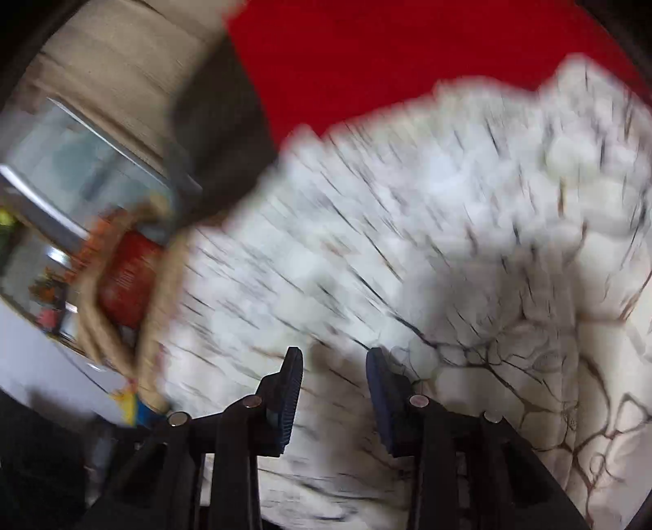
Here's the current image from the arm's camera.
nearest to cam (point <166, 251>|point <163, 152>) - Point <166, 251>
point-to-point distance point <166, 251>–point <186, 193> - 27cm
farther from viewpoint point <129, 361> vs point <186, 193> - Point <186, 193>
point <157, 157> distance to camera - 99cm
Distance (point <157, 157>, point <129, 361>) - 106cm
distance from camera to point <195, 179> - 79cm
